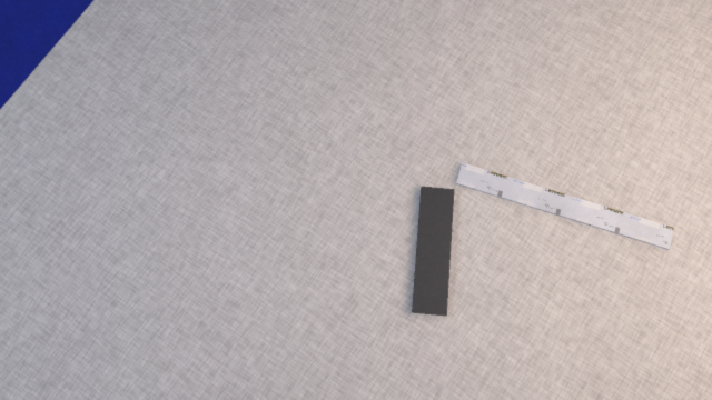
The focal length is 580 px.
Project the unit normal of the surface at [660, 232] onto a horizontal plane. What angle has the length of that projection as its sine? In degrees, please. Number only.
0
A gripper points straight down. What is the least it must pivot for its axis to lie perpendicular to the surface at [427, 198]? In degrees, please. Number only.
0
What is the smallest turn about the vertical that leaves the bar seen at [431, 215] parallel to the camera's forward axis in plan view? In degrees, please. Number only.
6
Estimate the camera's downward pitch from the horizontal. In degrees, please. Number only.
77
